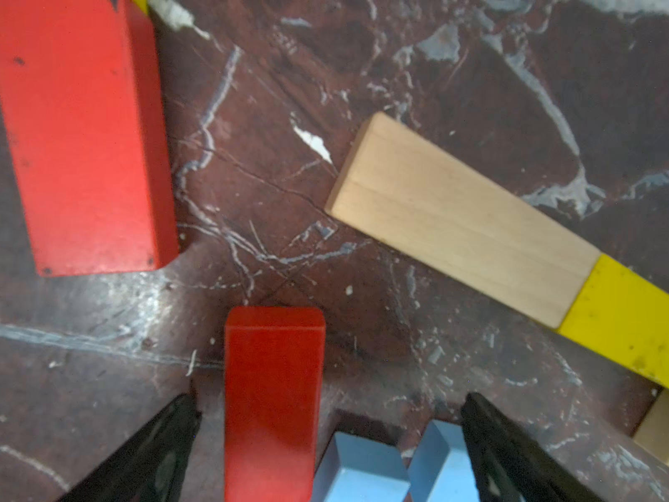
- Estimate depth: the spot at (131, 431). Use centimetres.
- 9.7 cm
- Distance of the spot at (552, 452) from camera < 6 cm?
- no
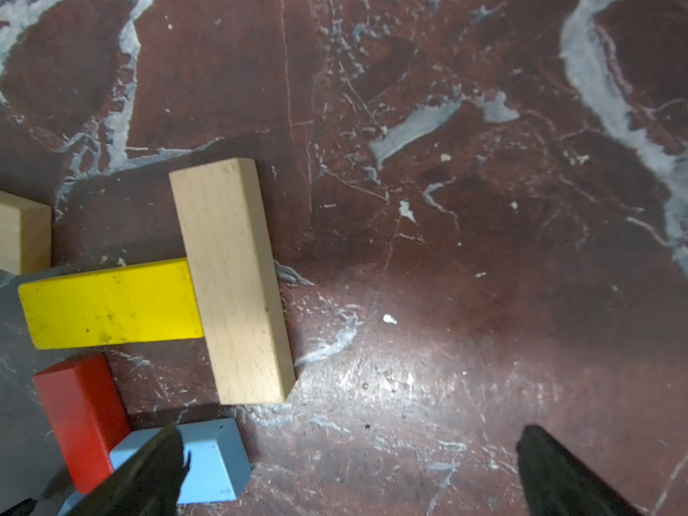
- Estimate depth: the spot at (86, 10). Use centimetres.
- 13.8 cm
- Distance of the spot at (309, 470) from camera < 8.1 cm?
- no
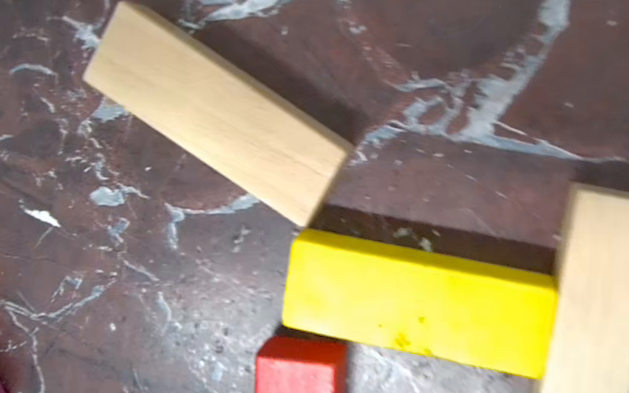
- Estimate depth: the spot at (81, 356). Use centimetres.
- 23.0 cm
- Distance of the spot at (147, 37) from camera < 30 cm?
- yes
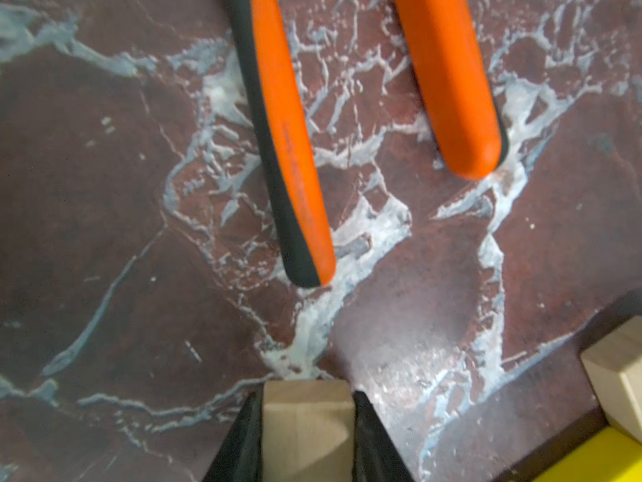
- Estimate depth: the spot at (197, 200). Use centimetres.
- 9.1 cm
- Distance of the spot at (33, 393) from camera < 4 cm?
- no
